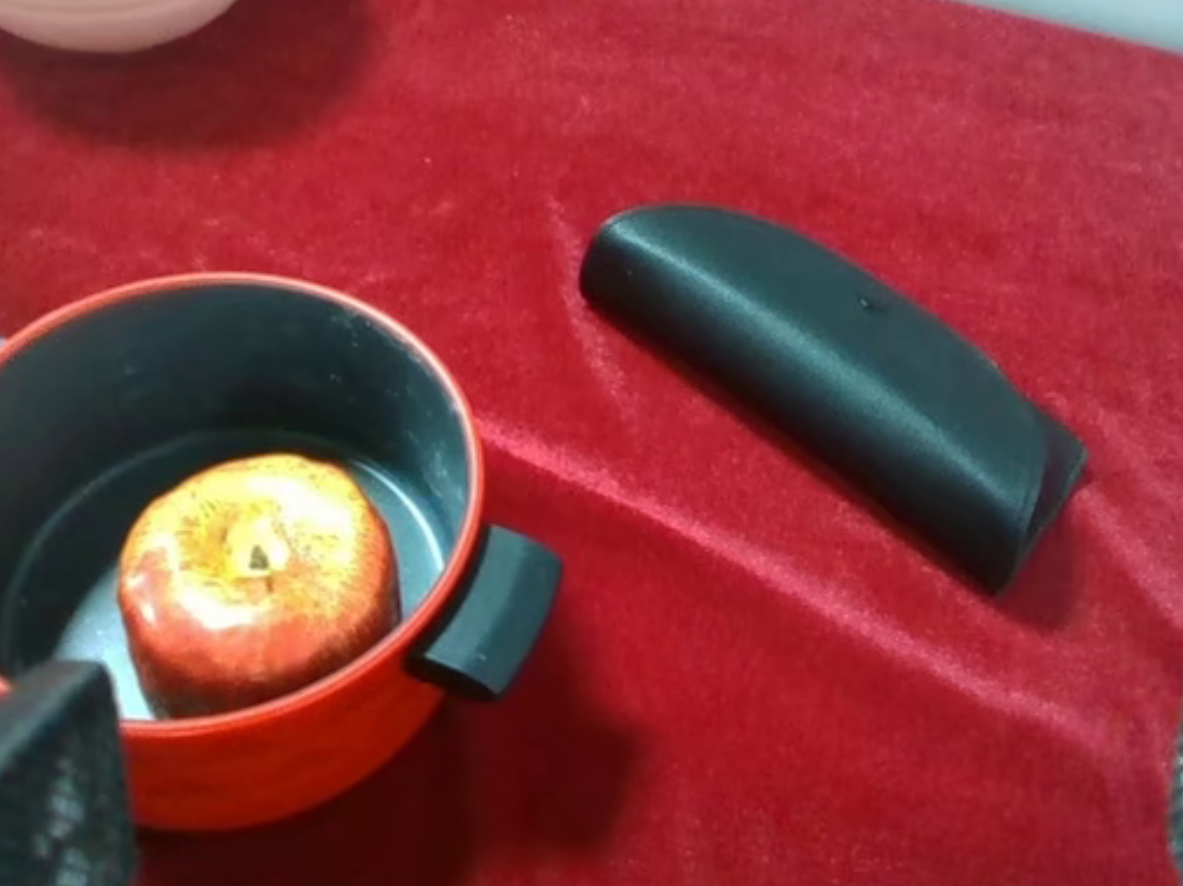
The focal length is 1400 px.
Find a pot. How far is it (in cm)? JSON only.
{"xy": [300, 746], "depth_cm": 34.5}
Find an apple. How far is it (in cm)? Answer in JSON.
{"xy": [256, 576], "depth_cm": 34.8}
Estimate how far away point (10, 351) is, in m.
0.388
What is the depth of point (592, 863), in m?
0.378
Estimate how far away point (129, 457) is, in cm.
44.3
